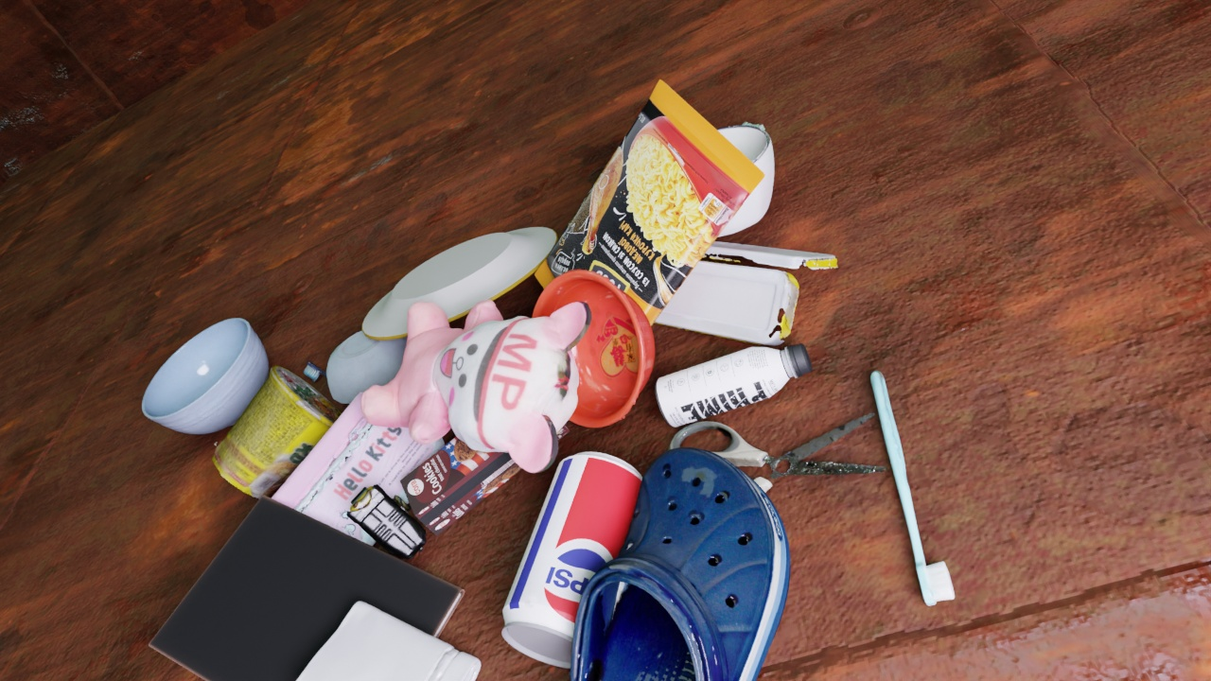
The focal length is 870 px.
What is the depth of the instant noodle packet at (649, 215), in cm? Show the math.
Opposite edges: (671, 87), (545, 285)
Actual span ≈ 20.5 cm
Span in pixels = √((671 - 545)² + (285 - 87)²) = 235 px
Distance from the camera = focal length · actual span / span in pixels = 870 · 20.5 / 235 = 75.9 cm
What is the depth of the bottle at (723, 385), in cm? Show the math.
Opposite edges: (658, 406), (808, 356)
Actual span ≈ 12.0 cm
Span in pixels = √((808 - 658)² + (406 - 356)²) = 158 px
Distance from the camera = focal length · actual span / span in pixels = 870 · 12.0 / 158 = 66.1 cm
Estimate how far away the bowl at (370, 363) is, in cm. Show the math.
Opposite edges: (326, 382), (405, 340)
Actual span ≈ 9.3 cm
Span in pixels = √((405 - 326)² + (382 - 340)²) = 89 px
Distance from the camera = focal length · actual span / span in pixels = 870 · 9.3 / 89 = 90.9 cm
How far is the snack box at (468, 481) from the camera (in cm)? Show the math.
Opposite edges: (420, 523), (507, 455)
Actual span ≈ 9.4 cm
Span in pixels = √((507 - 420)² + (523 - 455)²) = 110 px
Distance from the camera = focal length · actual span / span in pixels = 870 · 9.4 / 110 = 74.3 cm
